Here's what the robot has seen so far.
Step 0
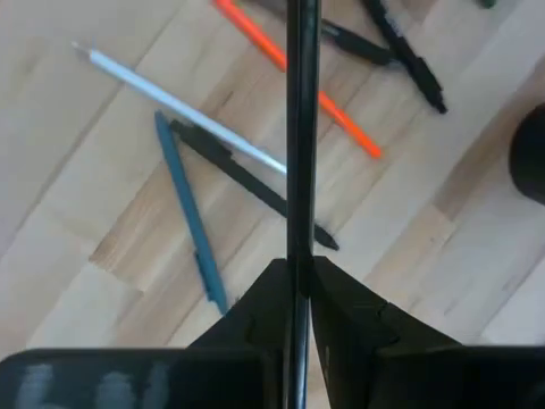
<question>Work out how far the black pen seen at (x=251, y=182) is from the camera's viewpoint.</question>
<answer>Its depth is about 0.247 m.</answer>
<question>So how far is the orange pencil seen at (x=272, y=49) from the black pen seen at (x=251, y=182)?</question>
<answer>About 0.086 m, straight-line.</answer>
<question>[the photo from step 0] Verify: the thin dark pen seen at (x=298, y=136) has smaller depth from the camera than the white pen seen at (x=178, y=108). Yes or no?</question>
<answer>Yes</answer>
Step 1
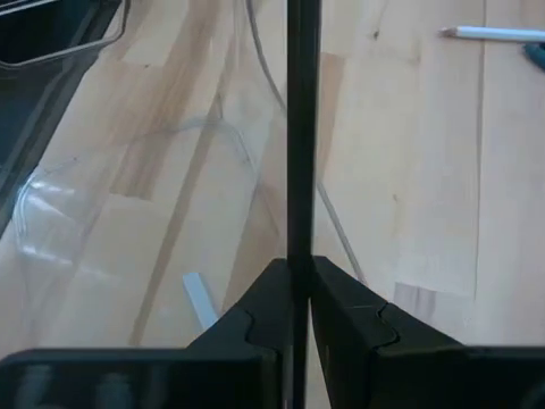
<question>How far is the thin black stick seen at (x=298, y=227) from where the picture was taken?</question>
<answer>Close to 0.097 m.</answer>
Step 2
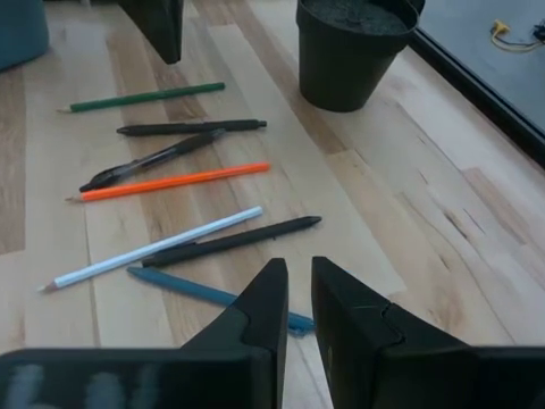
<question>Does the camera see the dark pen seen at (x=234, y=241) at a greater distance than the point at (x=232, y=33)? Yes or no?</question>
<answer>No</answer>
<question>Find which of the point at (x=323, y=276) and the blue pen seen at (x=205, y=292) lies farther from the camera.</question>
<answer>The blue pen seen at (x=205, y=292), by depth.</answer>
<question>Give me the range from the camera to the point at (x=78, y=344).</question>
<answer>Maybe 0.230 m.</answer>
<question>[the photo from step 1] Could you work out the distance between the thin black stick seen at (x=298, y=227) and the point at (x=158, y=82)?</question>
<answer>I get 0.207 m.</answer>
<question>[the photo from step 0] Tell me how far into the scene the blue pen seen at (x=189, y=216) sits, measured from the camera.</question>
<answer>0.243 m.</answer>
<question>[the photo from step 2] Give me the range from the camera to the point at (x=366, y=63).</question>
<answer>0.357 m from the camera.</answer>
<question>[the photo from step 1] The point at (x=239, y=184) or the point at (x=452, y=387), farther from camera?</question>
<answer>That's the point at (x=239, y=184).</answer>
